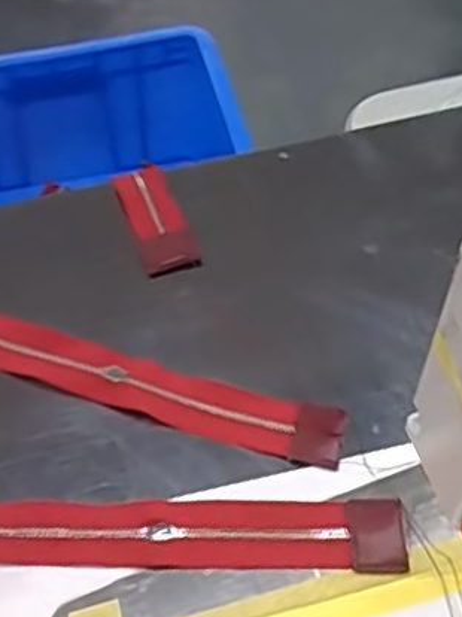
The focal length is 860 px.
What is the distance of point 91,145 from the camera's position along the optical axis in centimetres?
103.9

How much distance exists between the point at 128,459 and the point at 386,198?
232mm

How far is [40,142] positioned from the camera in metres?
1.024

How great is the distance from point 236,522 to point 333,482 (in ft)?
0.178

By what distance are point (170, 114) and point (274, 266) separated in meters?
0.537

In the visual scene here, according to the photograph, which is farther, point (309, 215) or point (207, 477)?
point (309, 215)

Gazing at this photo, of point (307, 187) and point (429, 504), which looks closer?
point (429, 504)

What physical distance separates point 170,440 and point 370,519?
0.109 meters

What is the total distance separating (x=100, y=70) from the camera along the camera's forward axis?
967 mm

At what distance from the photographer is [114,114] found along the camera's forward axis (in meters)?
1.012

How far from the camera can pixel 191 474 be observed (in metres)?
0.455

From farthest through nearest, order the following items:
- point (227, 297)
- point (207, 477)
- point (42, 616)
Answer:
point (227, 297)
point (207, 477)
point (42, 616)

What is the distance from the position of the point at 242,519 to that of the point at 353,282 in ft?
0.538

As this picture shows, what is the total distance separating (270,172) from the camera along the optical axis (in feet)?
1.885

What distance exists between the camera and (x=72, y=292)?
534 millimetres

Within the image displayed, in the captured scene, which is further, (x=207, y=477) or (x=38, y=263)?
(x=38, y=263)

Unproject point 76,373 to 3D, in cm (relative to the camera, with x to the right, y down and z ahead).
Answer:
(-8.8, 3.7, 49.2)

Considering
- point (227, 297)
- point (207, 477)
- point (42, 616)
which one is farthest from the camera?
point (227, 297)

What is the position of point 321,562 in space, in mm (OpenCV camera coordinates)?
(42, 120, 429)

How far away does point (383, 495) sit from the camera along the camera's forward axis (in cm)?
44.8

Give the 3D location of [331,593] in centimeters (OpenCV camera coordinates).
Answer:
(4.6, 13.2, 42.0)

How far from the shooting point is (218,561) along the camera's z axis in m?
0.429

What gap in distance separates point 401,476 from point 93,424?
164 mm
